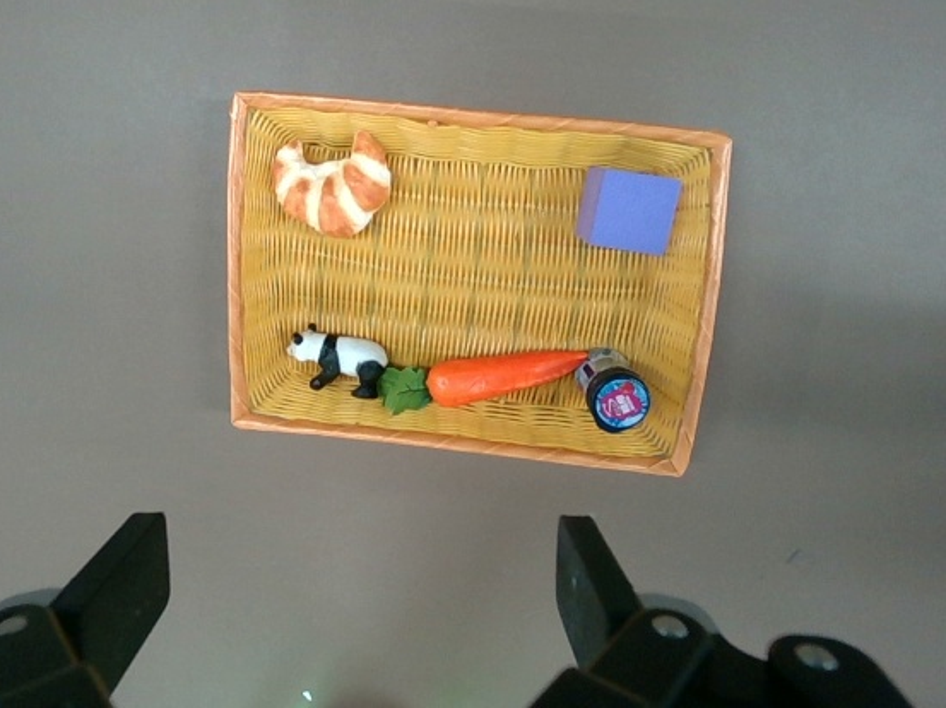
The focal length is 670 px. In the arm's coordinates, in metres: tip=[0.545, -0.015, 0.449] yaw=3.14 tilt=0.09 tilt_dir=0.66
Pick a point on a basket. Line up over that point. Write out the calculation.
Basket: at (469, 267)
Where the gripper would land: (429, 301)
Gap right in the image ~ 0.037 m
Gap up in the image ~ 0.030 m
Image right, in the arm's axes = (cos(yaw), sin(yaw)) = (cos(3.14), sin(3.14)) = (-1.000, 0.002)
Image up, in the arm's axes = (-sin(yaw), cos(yaw)) = (-0.002, -1.000)
Move = gap right * image right + gap up * image up = 0.037 * (-1.000, 0.002) + 0.030 * (-0.002, -1.000) = (-0.037, -0.030) m
New position = tip + move = (0.545, -0.015) + (-0.037, -0.030) = (0.508, -0.045) m
Distance to move = sqrt((-0.037)**2 + (-0.030)**2) = 0.048 m
Lined up before moving (within 0.02 m)? 0.048 >= 0.02, so no
